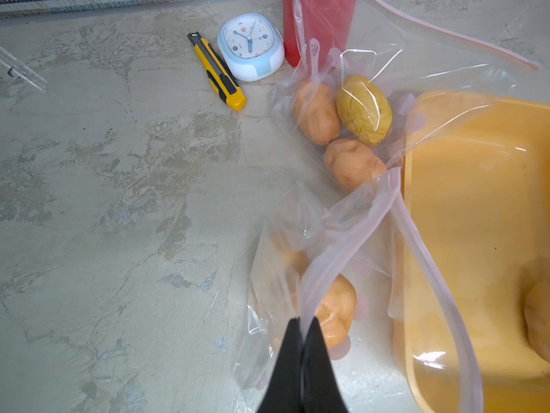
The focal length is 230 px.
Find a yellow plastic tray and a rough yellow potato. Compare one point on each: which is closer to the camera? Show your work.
Yellow plastic tray: pixel (509, 191), depth ≈ 34.8 cm
Rough yellow potato: pixel (363, 106), depth ≈ 27.8 cm
Depths: 27.8 < 34.8
Closer to the camera: rough yellow potato
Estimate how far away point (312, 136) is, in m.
0.322
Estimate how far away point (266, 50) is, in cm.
36.5
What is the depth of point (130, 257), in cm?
30.6
